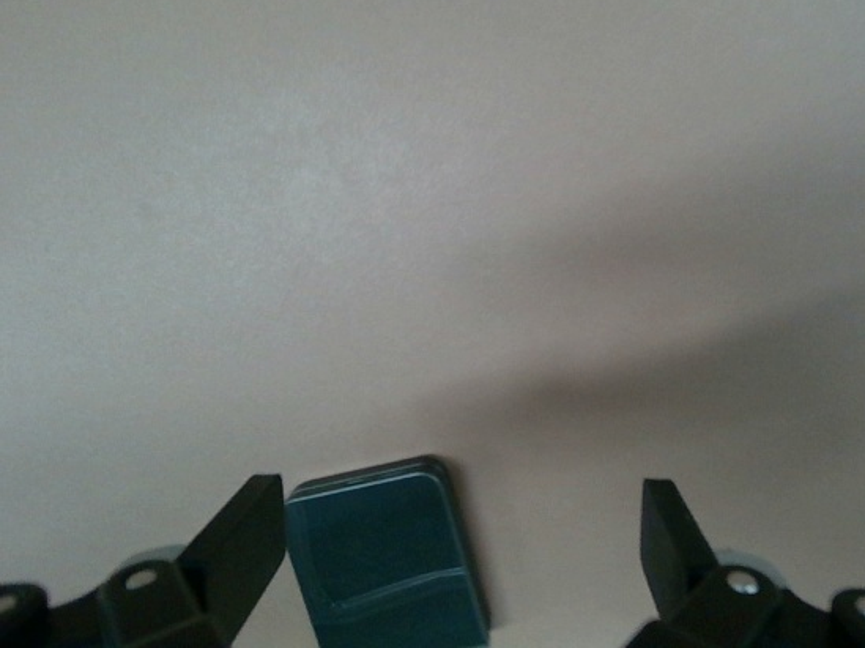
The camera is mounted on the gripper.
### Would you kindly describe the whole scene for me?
A plain, pale surface fills most of the view, with soft shadows spreading across the right side. Near the bottom, a dark teal, shiny object with rounded corners sits between two black gripper fingers, close to the left one.

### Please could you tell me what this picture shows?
The picture shows a black two-fingered gripper over a pale surface, with a dark, shiny, flat-topped object between its fingers.

### Alignment to the phone at x=385, y=560, two components please: lateral and vertical. [centimeters] Round it. Reply in plain English.
Move 4 centimetres to the left and 7 centimetres down.

### Approach-axis distance from fingertips to the phone at x=385, y=560, please. [centimeters] Round it. Reply in plain English.
Looks like 8 centimetres.

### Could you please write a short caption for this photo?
A dark, glossy object with rounded corners lies on a pale surface between two black gripper fingers.

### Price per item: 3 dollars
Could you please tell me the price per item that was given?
The price per item is 3 dollars.

